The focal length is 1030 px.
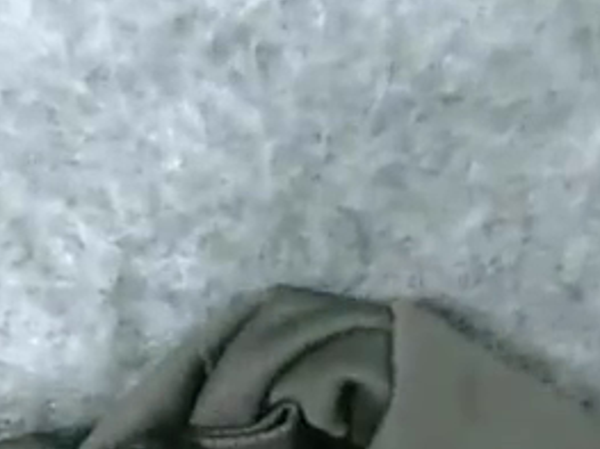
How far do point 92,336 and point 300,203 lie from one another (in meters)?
0.030

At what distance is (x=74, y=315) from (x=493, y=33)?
57mm

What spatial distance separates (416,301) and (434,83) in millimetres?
25

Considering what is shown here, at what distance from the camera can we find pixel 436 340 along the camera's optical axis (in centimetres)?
11.7

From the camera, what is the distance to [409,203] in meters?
0.116

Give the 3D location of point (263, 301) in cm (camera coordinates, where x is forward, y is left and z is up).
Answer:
(11.9, 0.4, -0.9)

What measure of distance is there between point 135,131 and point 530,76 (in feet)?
0.138

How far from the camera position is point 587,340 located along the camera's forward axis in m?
0.123

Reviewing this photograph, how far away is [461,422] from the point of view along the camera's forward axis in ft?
0.381

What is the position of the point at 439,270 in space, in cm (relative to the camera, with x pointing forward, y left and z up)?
(11.9, -1.6, -0.5)

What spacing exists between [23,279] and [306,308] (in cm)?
3.4

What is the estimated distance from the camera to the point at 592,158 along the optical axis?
114 millimetres

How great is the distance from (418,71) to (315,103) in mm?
11

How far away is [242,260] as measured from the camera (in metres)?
0.119

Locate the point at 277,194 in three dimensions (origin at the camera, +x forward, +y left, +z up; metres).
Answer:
(0.116, 0.003, 0.003)

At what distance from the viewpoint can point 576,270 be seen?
0.119m

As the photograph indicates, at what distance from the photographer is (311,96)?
0.111 meters

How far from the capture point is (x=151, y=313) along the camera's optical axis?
122 mm
